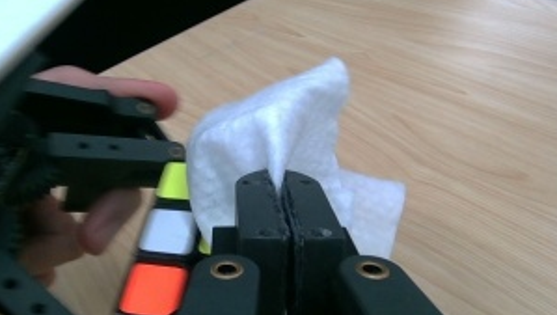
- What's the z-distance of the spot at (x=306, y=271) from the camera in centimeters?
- 9.2 cm
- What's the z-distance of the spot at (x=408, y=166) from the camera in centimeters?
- 28.7 cm
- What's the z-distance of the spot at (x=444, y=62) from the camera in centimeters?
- 37.6 cm
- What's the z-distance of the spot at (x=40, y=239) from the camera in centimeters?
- 14.2 cm
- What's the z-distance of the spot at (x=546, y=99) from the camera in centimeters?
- 32.6 cm
